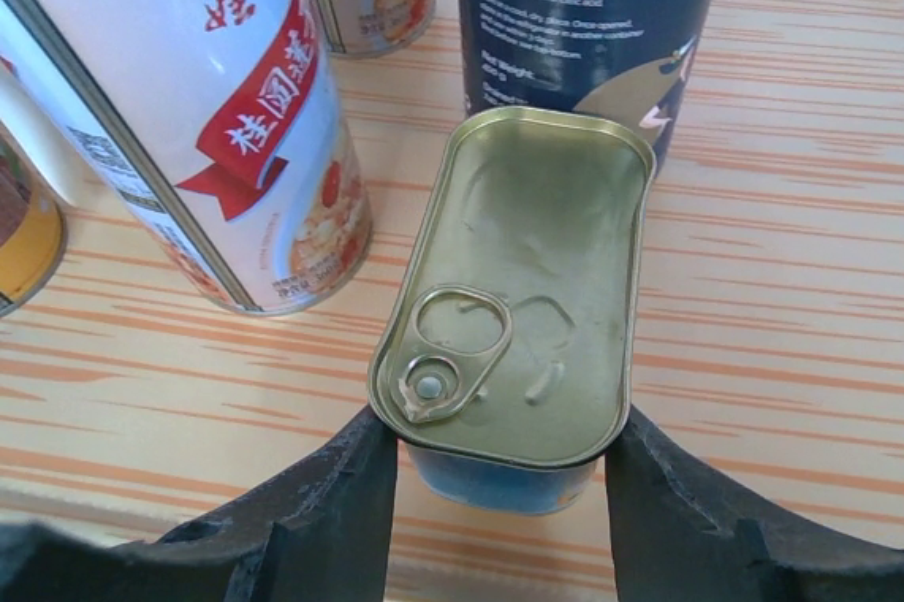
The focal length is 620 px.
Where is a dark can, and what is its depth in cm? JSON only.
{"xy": [578, 37], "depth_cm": 15.0}
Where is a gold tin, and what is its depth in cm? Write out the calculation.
Pixel: (501, 365)
Edges: (401, 292), (632, 325)
Size in the image = sqrt((632 - 401)**2 + (325 - 292)**2) = 233 px
Actual size ~ 5.2 cm
Depth = focal length * actual size / size in the image = 620 * 5.2 / 233 = 13.8 cm
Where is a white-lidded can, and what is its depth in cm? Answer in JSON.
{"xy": [181, 73], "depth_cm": 11.8}
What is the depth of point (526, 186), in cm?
15.6
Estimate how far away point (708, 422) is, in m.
0.176
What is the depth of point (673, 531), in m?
0.089
